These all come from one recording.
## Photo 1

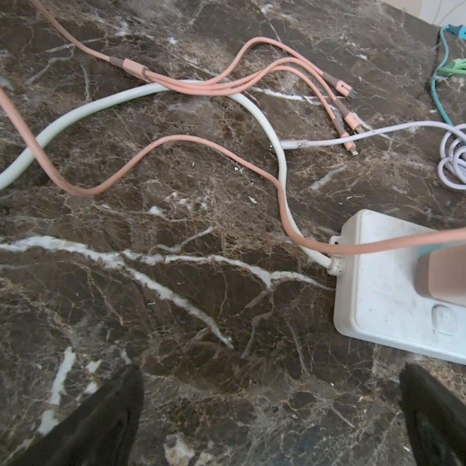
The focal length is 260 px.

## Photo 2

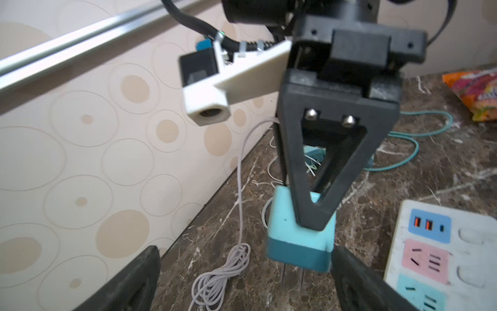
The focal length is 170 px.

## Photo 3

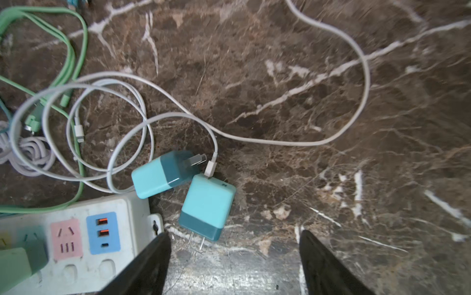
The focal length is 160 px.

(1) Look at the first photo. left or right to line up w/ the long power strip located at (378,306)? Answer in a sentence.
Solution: To grasp the long power strip located at (378,306), the jaws have to slide right.
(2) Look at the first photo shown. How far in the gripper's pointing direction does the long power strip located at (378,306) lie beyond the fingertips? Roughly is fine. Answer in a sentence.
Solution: Only counting the approach direction, the long power strip located at (378,306) is forward of the fingertip plane by 0.06 m.
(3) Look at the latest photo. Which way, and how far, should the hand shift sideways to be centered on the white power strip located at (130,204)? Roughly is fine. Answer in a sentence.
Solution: The off-center distance of the white power strip located at (130,204) from the gripper centerline is 0.10 m left.
